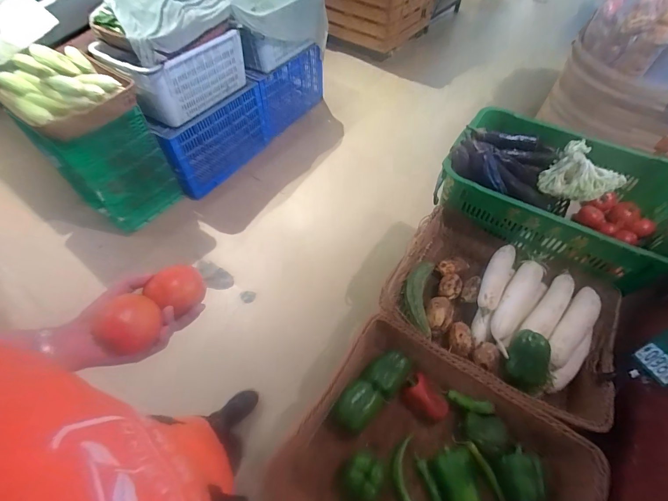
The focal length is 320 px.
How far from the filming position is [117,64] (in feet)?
4.359

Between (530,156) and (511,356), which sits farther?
(530,156)

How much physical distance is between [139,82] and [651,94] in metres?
2.012

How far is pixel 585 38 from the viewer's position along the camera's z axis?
132.1 cm

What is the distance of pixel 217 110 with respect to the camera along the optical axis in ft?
5.435

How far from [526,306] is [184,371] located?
1.461 metres

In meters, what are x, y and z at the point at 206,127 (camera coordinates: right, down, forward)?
(-0.664, -0.636, 1.669)

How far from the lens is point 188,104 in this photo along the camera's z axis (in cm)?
151.7

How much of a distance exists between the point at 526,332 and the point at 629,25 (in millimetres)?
1287

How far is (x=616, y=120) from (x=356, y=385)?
151.9 centimetres

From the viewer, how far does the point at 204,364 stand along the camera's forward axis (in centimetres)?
154.6

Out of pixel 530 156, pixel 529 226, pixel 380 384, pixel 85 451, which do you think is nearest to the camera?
pixel 85 451

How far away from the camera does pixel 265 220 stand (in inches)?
70.86

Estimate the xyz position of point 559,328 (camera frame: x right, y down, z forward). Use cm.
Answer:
(48.9, 16.9, 69.7)

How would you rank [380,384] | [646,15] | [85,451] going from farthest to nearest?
1. [646,15]
2. [380,384]
3. [85,451]

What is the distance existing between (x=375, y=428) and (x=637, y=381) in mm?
532

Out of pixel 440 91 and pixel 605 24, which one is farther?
pixel 440 91

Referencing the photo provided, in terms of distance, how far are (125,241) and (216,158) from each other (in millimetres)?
651

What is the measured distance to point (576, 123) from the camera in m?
1.427

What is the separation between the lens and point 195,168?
175.4 centimetres

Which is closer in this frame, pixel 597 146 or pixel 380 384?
pixel 380 384

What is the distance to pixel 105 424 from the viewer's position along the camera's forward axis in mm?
235

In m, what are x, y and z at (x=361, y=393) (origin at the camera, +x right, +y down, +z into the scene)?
(0.056, 0.286, 0.643)
